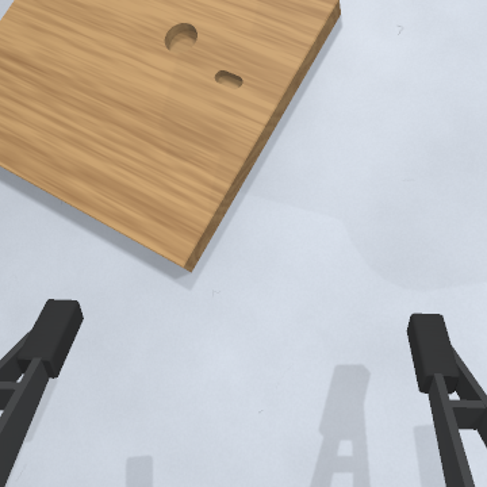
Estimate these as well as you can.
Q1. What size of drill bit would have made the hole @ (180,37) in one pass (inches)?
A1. 0.5

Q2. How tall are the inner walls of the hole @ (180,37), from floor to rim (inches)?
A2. 0.2

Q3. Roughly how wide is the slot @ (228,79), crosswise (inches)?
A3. 0.2

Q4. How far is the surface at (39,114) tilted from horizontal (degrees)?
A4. 0

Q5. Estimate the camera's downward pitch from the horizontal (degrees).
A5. 69

